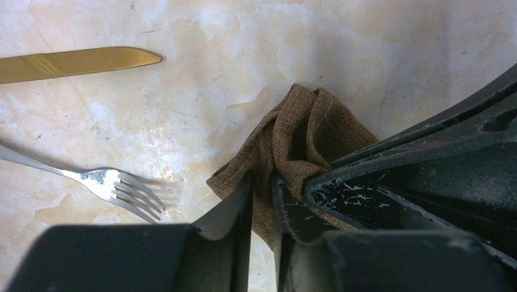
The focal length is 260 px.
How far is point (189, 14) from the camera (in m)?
0.150
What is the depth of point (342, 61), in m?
0.152
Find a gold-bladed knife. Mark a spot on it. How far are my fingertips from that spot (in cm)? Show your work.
Where the fingertips would meet: at (262, 180), depth ≈ 14.9 cm
Gold-bladed knife: at (38, 66), depth ≈ 15.4 cm
Ahead = object depth - fingertip depth = 15.4 - 14.9 = 0.5 cm
Right of the fingertips ≈ -13.3 cm
Down from the fingertips ≈ -6.7 cm
Straight-line distance = √(ahead² + right² + down²) = √(0.5² + (-13.3)² + (-6.7)²) = 14.9 cm
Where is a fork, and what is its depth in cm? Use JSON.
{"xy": [112, 185], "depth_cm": 17.0}
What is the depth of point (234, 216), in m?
0.086
